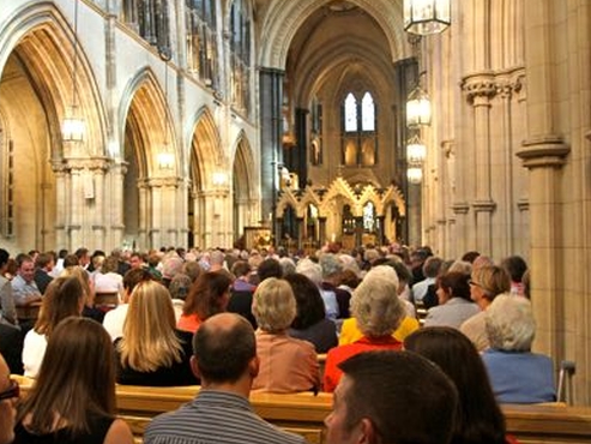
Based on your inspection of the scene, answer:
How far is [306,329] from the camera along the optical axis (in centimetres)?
558

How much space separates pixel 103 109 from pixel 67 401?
17731 mm

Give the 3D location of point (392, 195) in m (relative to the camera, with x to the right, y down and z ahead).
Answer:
(4.63, -1.29, 36.20)

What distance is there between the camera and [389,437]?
5.41 feet

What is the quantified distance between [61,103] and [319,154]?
35.8 m

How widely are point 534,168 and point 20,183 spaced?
20.0 metres

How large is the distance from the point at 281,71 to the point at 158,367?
35.3 meters

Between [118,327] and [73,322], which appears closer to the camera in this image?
[73,322]

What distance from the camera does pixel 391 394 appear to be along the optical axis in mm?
1678

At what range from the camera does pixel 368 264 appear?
13.7 meters

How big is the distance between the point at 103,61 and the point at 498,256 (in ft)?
40.9

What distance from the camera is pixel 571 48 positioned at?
564 cm

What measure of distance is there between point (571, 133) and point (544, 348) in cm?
169

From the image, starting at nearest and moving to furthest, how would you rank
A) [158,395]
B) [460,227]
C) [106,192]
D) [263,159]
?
[158,395]
[460,227]
[106,192]
[263,159]

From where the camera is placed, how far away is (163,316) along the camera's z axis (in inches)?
166

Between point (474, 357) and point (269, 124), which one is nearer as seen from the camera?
point (474, 357)

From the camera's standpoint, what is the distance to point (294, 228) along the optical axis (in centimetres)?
3678

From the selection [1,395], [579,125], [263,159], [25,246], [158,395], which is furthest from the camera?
[263,159]

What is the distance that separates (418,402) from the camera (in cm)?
167

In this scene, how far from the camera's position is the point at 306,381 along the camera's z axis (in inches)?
168

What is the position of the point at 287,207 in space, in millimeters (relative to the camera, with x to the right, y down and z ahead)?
(-409, -725, 36516)

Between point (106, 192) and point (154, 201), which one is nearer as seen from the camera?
point (106, 192)

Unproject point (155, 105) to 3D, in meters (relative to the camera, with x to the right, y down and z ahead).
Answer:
(-4.44, -3.70, 23.73)
